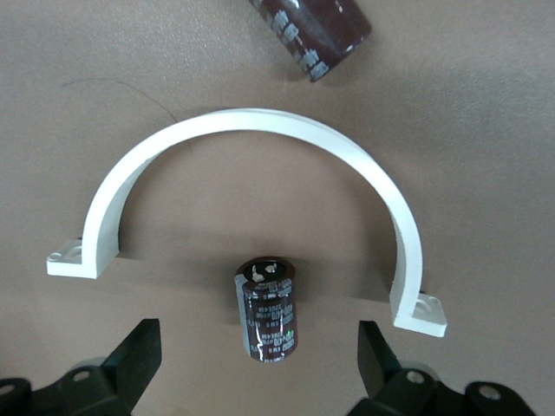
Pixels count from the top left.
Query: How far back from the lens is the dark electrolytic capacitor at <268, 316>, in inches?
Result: 6.4 inches
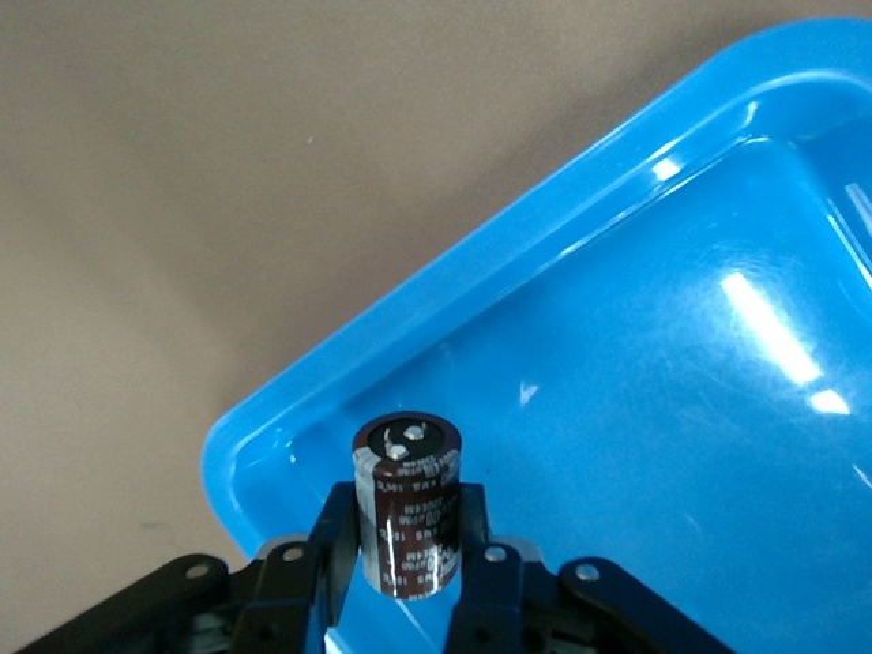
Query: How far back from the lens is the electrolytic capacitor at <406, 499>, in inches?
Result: 5.3 inches
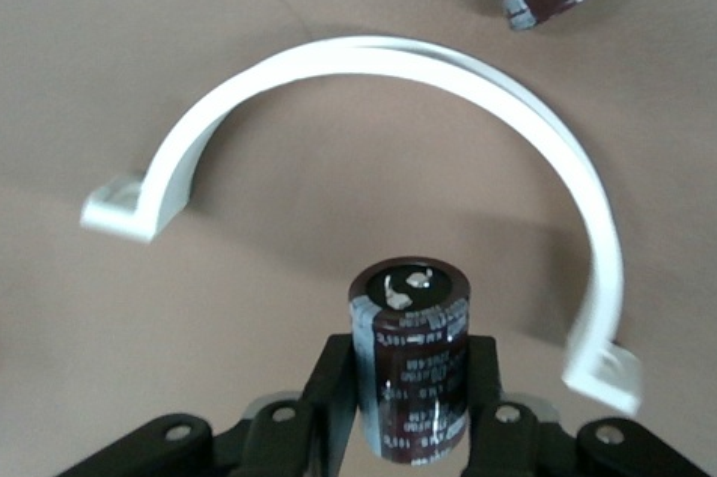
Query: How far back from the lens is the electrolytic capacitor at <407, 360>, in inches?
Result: 5.4 inches
